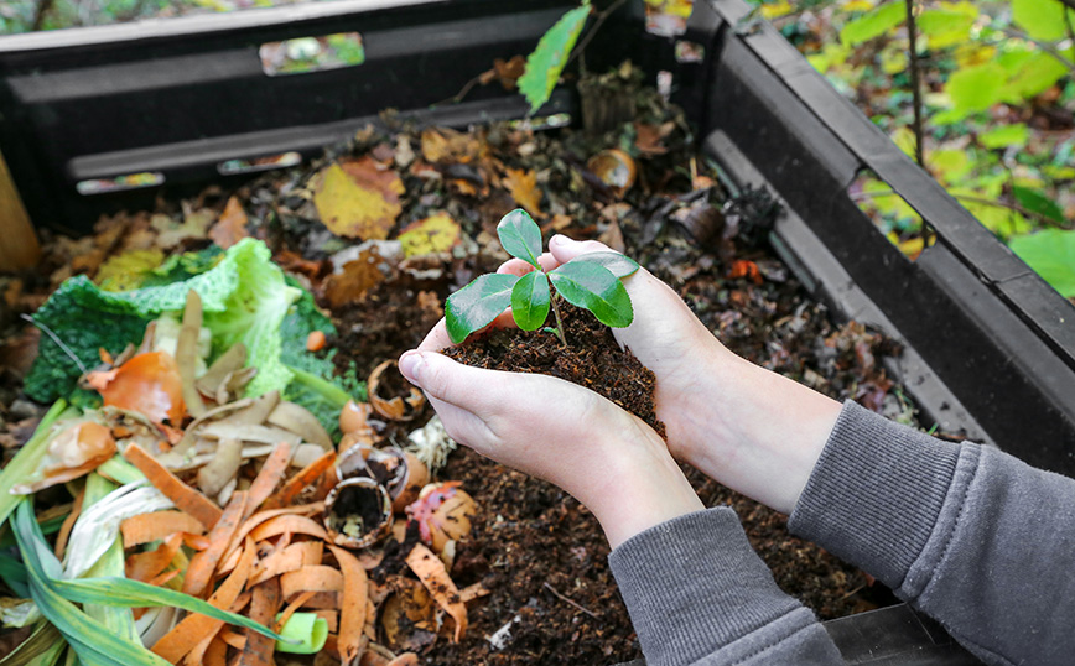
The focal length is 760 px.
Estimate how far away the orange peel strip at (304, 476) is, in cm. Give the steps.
Opposite edges: (270, 508), (334, 450)
Actual span ≈ 6.3 cm
Apparent span = sqrt((334 - 270)^2 + (508 - 450)^2) = 86 px
Depth = focal length * actual span / apparent span = 760 * 6.3 / 86 = 55.7 cm
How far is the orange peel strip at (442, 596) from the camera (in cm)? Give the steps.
Opposite edges: (414, 546), (465, 629)
Actual span ≈ 6.6 cm
Apparent span = sqrt((465 - 414)^2 + (629 - 546)^2) = 97 px
Depth = focal length * actual span / apparent span = 760 * 6.6 / 97 = 51.7 cm
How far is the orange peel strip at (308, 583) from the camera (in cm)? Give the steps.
Opposite edges: (281, 585), (342, 575)
Actual span ≈ 4.2 cm
Apparent span = sqrt((342 - 281)^2 + (585 - 575)^2) = 62 px
Depth = focal length * actual span / apparent span = 760 * 4.2 / 62 = 51.5 cm
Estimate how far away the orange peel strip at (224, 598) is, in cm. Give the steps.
Opposite edges: (254, 543), (155, 653)
Actual span ≈ 9.1 cm
Apparent span = sqrt((254 - 155)^2 + (653 - 543)^2) = 148 px
Depth = focal length * actual span / apparent span = 760 * 9.1 / 148 = 46.7 cm
